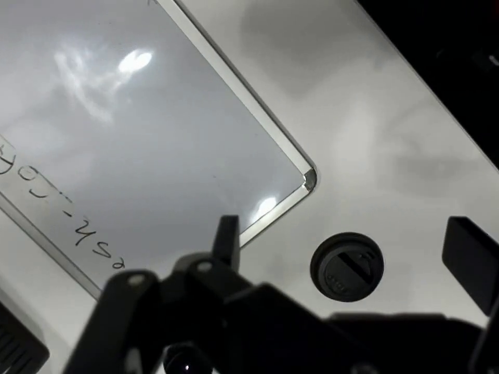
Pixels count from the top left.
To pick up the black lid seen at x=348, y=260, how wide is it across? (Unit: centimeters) 8.0
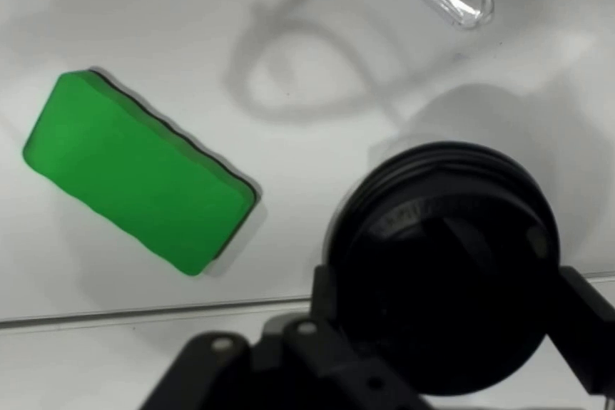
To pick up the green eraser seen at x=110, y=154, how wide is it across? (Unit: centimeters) 5.7
